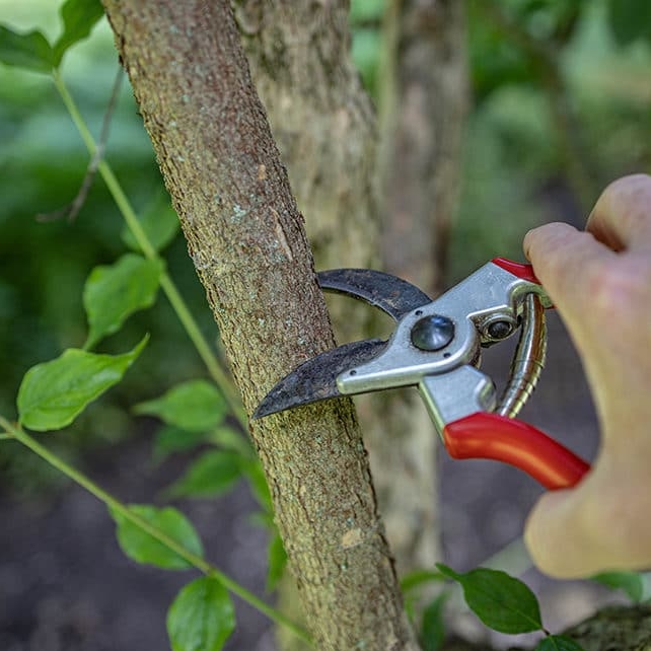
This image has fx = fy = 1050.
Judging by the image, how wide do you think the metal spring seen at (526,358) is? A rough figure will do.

1cm

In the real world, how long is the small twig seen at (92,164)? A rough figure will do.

7cm

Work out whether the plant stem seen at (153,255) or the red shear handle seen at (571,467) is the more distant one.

the plant stem

